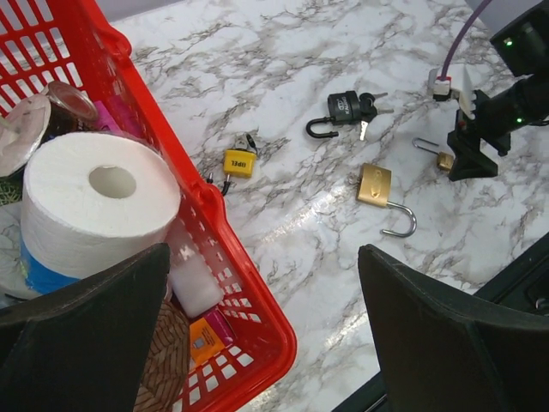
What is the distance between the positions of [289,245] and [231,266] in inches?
9.94

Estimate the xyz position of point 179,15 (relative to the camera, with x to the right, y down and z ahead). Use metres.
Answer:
(-0.176, -0.351, 0.601)

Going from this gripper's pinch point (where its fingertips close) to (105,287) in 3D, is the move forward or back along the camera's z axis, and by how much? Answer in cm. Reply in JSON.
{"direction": "back", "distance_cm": 5.3}

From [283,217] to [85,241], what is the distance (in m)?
0.33

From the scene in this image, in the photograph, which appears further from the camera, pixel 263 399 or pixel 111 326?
pixel 263 399

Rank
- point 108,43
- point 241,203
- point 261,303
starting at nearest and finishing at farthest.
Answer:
point 261,303
point 108,43
point 241,203

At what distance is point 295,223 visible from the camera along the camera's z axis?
1.731 feet

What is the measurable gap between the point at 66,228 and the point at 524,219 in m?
0.71

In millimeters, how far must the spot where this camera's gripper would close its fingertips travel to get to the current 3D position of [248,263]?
110

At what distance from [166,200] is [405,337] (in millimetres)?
225

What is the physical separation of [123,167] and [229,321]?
0.20m

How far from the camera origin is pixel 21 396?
68 mm

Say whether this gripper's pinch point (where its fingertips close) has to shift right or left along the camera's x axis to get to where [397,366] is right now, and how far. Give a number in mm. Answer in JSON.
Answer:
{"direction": "right", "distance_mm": 44}

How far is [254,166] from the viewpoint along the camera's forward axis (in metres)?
0.54

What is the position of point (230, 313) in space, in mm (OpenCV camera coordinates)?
(-50, 111, 360)

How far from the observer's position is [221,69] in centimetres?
58.4

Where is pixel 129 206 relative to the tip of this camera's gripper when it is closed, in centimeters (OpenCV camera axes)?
(-10.6, -2.2, 10.5)

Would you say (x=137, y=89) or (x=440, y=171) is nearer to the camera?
(x=137, y=89)

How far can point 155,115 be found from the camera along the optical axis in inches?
11.31

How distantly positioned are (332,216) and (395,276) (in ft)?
1.45

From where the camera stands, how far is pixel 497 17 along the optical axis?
2.435 ft

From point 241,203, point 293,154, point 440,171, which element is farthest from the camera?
point 440,171

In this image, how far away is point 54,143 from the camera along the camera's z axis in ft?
0.83

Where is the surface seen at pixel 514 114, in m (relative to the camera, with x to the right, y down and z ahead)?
(0.313, -0.126, 0.438)

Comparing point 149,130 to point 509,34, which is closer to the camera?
point 149,130

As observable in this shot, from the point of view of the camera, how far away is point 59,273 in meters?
0.25

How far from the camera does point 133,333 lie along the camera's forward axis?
0.374 ft
